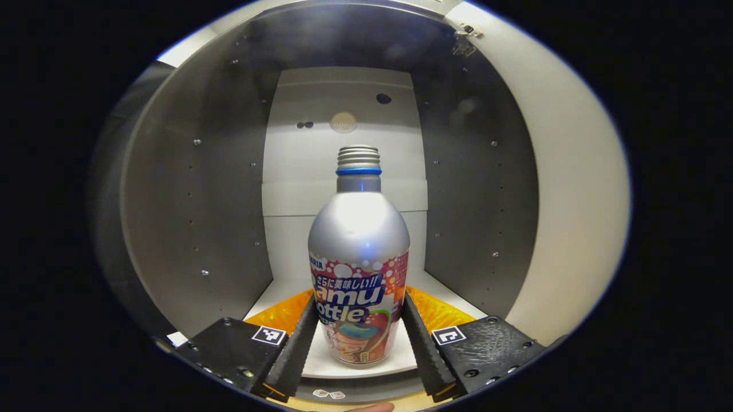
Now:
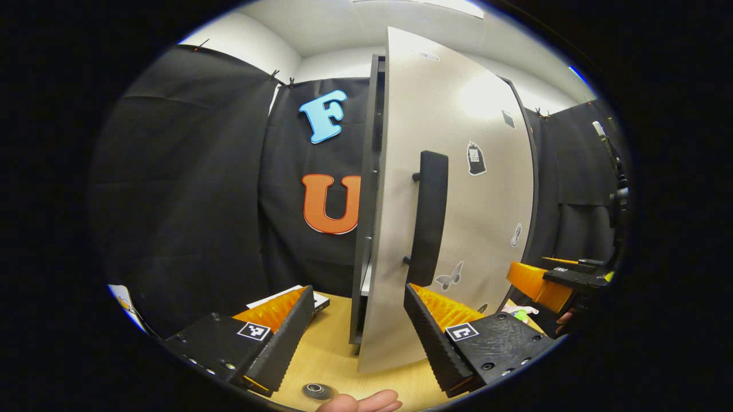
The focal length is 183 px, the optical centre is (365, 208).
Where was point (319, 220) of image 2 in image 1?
hidden
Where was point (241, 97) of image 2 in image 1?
out of view
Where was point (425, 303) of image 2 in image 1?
on the gripper
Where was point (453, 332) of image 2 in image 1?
on the gripper
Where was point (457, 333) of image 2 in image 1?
on the gripper
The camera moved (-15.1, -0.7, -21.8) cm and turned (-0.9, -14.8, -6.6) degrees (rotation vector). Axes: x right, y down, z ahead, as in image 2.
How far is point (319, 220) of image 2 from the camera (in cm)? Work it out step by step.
In image 1: hidden, so can't triangulate
Depth by eye ≈ 75.9 cm
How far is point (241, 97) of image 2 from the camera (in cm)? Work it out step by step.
In image 1: out of view, so can't triangulate
Depth by eye ≈ 56.2 cm
